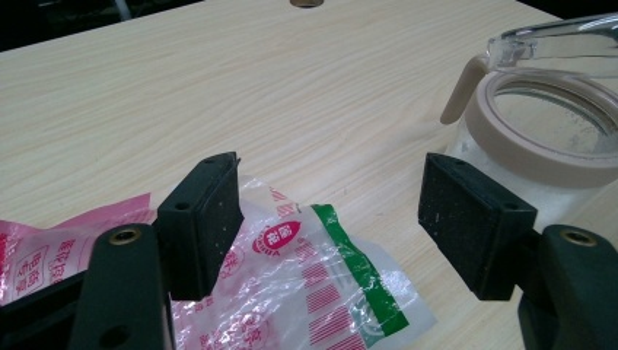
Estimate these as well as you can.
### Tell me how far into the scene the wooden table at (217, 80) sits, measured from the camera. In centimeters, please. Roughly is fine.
Close to 33 cm.

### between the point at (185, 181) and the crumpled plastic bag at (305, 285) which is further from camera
The crumpled plastic bag at (305, 285), it's more distant.

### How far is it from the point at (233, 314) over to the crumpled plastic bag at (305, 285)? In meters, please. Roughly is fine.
Close to 0.04 m.

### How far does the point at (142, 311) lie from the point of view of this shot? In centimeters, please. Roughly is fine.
5 cm.

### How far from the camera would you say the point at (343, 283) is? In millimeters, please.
153 mm.

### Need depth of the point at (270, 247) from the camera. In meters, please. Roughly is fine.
About 0.17 m from the camera.

